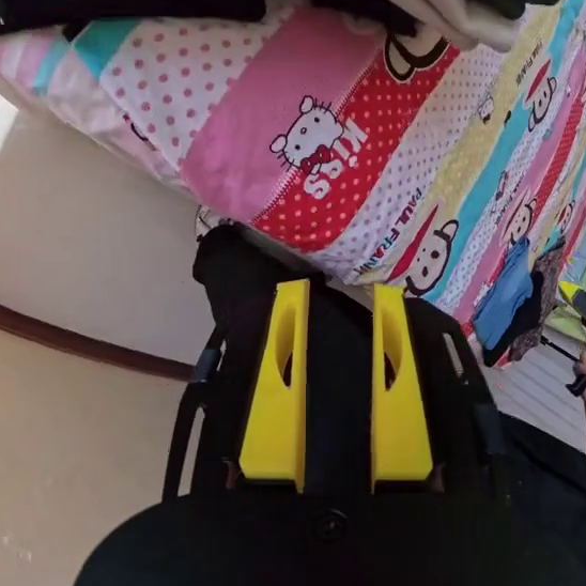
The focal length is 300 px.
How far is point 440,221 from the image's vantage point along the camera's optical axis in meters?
0.421

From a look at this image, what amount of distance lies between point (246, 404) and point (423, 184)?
391 mm

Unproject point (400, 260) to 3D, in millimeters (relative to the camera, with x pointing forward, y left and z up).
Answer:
(414, -154, 47)

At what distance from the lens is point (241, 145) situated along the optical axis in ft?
0.837

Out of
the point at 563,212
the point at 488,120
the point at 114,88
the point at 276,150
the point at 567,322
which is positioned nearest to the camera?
the point at 114,88

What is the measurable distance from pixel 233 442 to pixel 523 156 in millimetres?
726

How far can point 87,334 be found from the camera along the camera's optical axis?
79.5cm

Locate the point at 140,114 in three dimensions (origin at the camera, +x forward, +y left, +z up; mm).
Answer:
(207, 129, 141)

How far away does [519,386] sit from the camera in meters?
1.881

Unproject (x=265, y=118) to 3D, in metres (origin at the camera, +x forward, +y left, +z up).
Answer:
(0.250, 0.029, 0.158)

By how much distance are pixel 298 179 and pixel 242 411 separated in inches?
10.22

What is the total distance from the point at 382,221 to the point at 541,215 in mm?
626

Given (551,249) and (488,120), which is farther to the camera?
(551,249)

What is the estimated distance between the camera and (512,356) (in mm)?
945

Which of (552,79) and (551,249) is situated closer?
(552,79)

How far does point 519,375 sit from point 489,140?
228.5 cm

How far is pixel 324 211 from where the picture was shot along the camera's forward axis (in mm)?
322

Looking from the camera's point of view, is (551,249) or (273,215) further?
(551,249)

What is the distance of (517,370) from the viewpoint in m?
1.917

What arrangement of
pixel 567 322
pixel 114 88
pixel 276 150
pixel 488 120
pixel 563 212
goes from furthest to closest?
1. pixel 567 322
2. pixel 563 212
3. pixel 488 120
4. pixel 276 150
5. pixel 114 88

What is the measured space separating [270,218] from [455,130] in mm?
296

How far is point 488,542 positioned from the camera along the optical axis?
37mm

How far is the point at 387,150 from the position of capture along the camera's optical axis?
0.316 m
